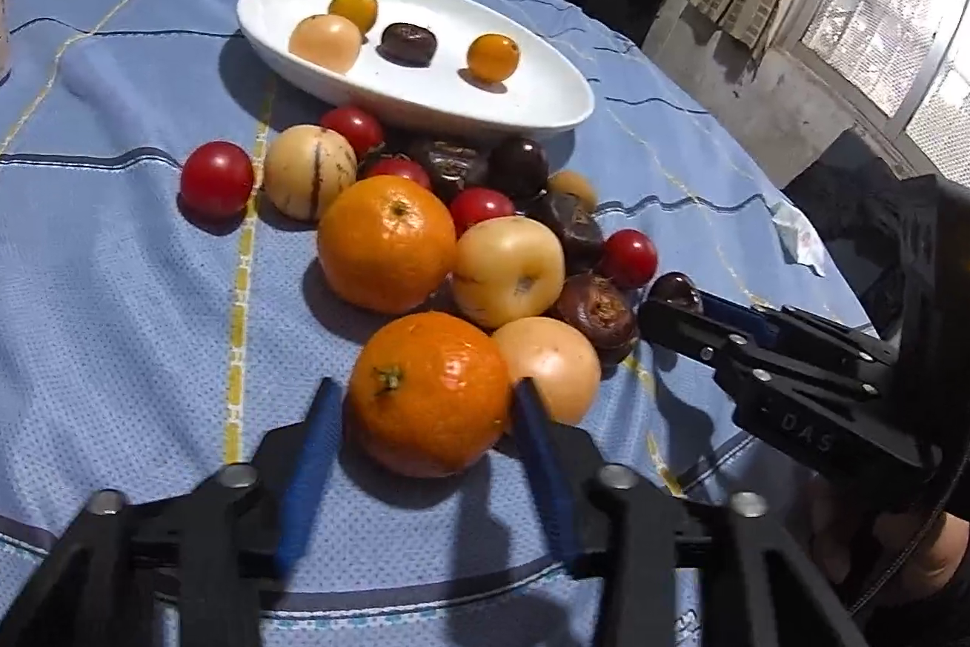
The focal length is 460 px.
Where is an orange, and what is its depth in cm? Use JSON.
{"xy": [430, 383], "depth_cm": 10.9}
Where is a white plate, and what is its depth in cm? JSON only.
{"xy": [545, 95], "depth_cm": 32.1}
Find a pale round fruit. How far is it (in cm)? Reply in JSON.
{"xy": [507, 273], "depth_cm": 15.3}
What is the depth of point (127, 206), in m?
0.157
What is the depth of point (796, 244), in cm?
30.5
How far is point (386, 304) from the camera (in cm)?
14.8
